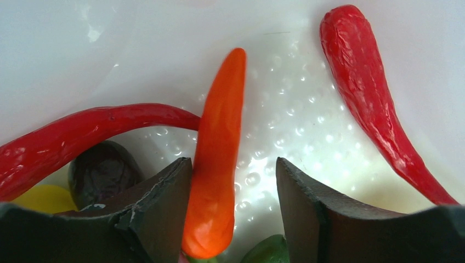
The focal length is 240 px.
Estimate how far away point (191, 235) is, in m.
0.149
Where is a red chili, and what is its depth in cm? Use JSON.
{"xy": [349, 45], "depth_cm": 14.4}
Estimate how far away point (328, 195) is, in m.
0.085
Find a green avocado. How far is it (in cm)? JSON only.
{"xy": [268, 252], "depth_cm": 17.8}
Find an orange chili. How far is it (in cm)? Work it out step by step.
Location: (209, 227)
Edges: (195, 150), (237, 156)
Span in the image = √((237 - 195)² + (156 - 150)²) = 42 px
Physical span ≈ 2.5 cm
Depth = focal length × physical span / span in the image = 240 × 2.5 / 42 = 14.3 cm
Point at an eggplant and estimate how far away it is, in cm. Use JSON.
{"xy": [103, 172], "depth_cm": 14.7}
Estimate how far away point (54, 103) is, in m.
0.159
